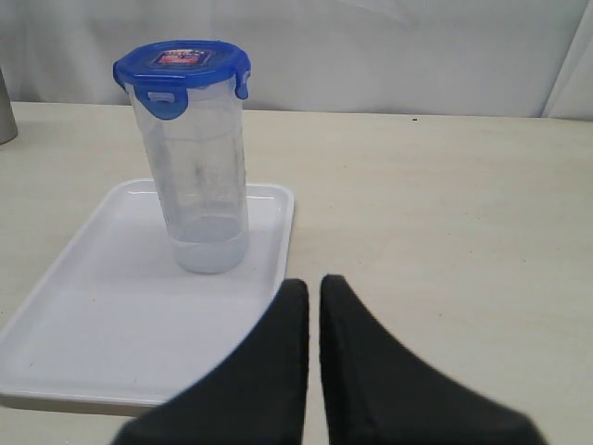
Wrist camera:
Q: Guess how far the spot at pixel (52, 356) is from the lens. (Unit: cm) Roughly is fine. Reply in plain English.
A: From where the picture was taken, the spot at pixel (52, 356) is about 33 centimeters away.
Q: How far is the spot at pixel (138, 309) from me, looking through this camera in cm? Roughly is fine. Reply in plain English.
A: From the viewpoint of this photo, the spot at pixel (138, 309) is 37 centimeters away.
Q: the spot at pixel (455, 195) further from lens than the spot at pixel (559, 113)
A: No
Q: which of the spot at pixel (409, 131) and the spot at pixel (95, 198) does the camera see from farther away
Reply in plain English.
A: Between the spot at pixel (409, 131) and the spot at pixel (95, 198), the object deeper in the scene is the spot at pixel (409, 131).
Q: Check whether the distance from the camera to the spot at pixel (283, 323) is below 6 centimeters.
A: No
Q: The spot at pixel (409, 131) to the spot at pixel (52, 356), how far in cm? Roughly is fine. Reply in plain English.
A: From the spot at pixel (409, 131) to the spot at pixel (52, 356) it is 50 centimeters.
Q: Please determine how far apart the spot at pixel (559, 113) and the spot at pixel (283, 323) are. (Unit: cm) Roughly is fine. Reply in plain English.
A: The vector from the spot at pixel (559, 113) to the spot at pixel (283, 323) has a length of 70 centimeters.
